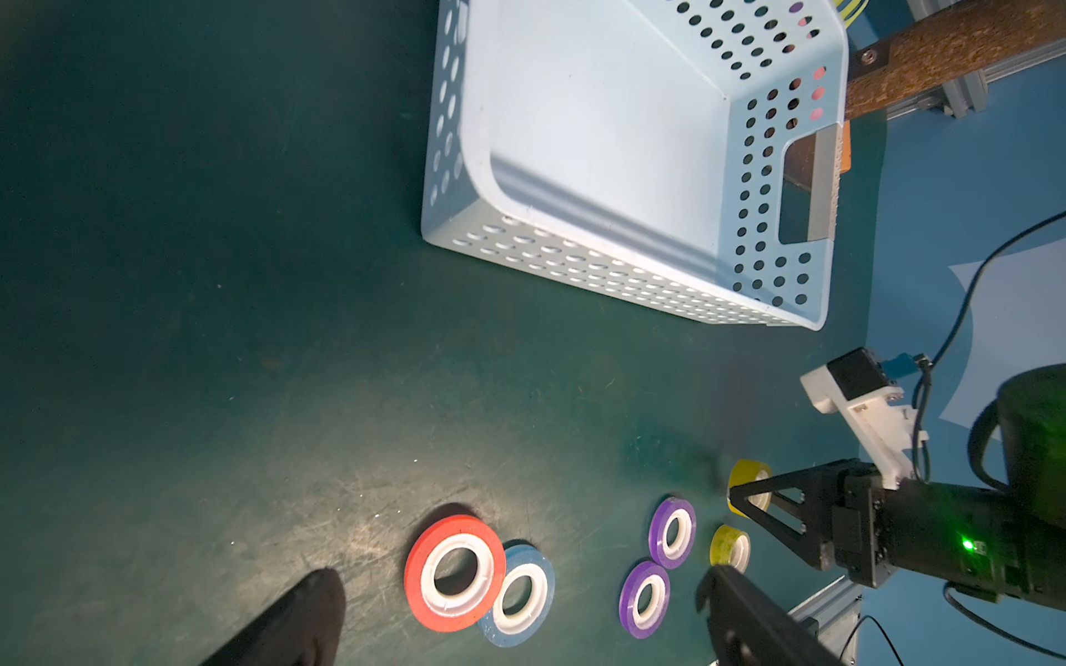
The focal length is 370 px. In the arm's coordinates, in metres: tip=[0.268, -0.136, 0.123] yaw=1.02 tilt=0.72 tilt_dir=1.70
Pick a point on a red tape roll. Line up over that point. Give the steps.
Red tape roll: pixel (446, 614)
Where the gripper would land: (402, 452)
Error right in the image ≈ 0.019 m
Error up in the image ≈ -0.082 m
Image right, in the arm's axes = (cos(yaw), sin(yaw)) = (cos(1.02), sin(1.02)) = (0.523, 0.852)
Image up, in the arm's axes = (-sin(yaw), cos(yaw)) = (-0.852, 0.523)
Move = error right * image right + error up * image up = 0.019 * (0.523, 0.852) + (-0.082) * (-0.852, 0.523) = (0.080, -0.027) m
New position = tip + move = (0.268, -0.136) + (0.080, -0.027) = (0.348, -0.163) m
Distance to move = sqrt(0.080^2 + (-0.027)^2) = 0.084 m
Lined up before moving (within 0.02 m)? 0.084 >= 0.02, so no
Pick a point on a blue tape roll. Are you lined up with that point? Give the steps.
Blue tape roll: pixel (508, 630)
Where the gripper would land: (402, 452)
Error right in the image ≈ 0.060 m
Error up in the image ≈ -0.111 m
Image right, in the arm's axes = (cos(yaw), sin(yaw)) = (cos(1.02), sin(1.02)) = (0.523, 0.852)
Image up, in the arm's axes = (-sin(yaw), cos(yaw)) = (-0.852, 0.523)
Move = error right * image right + error up * image up = 0.060 * (0.523, 0.852) + (-0.111) * (-0.852, 0.523) = (0.126, -0.007) m
New position = tip + move = (0.268, -0.136) + (0.126, -0.007) = (0.394, -0.143) m
Distance to move = sqrt(0.126^2 + (-0.007)^2) = 0.126 m
Lined up (within 0.02 m)? 0.126 >= 0.02, so no
